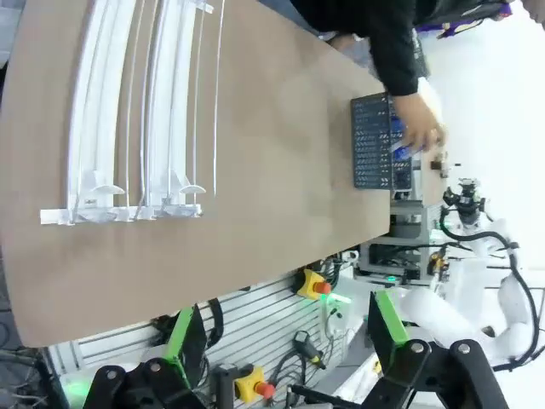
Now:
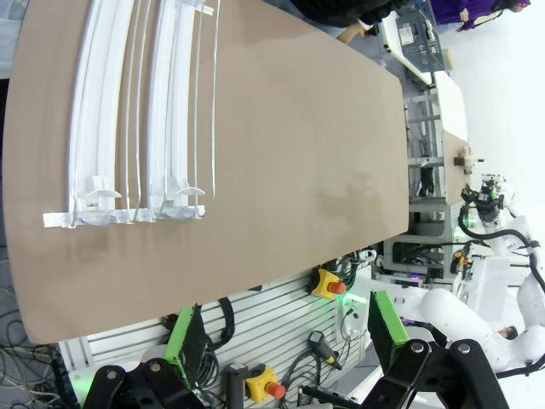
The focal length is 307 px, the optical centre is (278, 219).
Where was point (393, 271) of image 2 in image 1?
[370, 272]
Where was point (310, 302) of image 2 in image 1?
[295, 302]
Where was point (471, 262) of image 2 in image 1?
[447, 264]
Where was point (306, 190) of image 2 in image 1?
[296, 191]
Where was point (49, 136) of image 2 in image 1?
[49, 129]
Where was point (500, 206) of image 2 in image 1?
[481, 209]
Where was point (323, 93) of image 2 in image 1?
[313, 96]
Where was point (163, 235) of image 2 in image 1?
[160, 234]
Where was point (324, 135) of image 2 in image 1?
[313, 138]
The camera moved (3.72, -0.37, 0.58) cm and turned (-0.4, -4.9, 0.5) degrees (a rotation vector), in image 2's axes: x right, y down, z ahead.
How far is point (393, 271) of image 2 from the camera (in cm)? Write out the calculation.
Match in image 1: (370, 272)
Lens distortion: too large to triangulate
Depth by eye ≈ 304.3 cm
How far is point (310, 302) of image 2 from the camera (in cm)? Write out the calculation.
Match in image 1: (295, 302)
Lens distortion: small
With the camera's turn undone = (295, 302) rotated by (0.4, 4.9, -0.5) degrees = (322, 300)
Shift in x = 322 − 310 = 12 px
Pixels from centre = 322 − 278 = 44 px
Depth = (focal length × move right − pixels from centre × move ahead) / shift = (307 × 3.72 − 44 × 0.58) / 12 = (1142.04 − 25.52) / 12 = 1116.52 / 12 = 93.0 cm
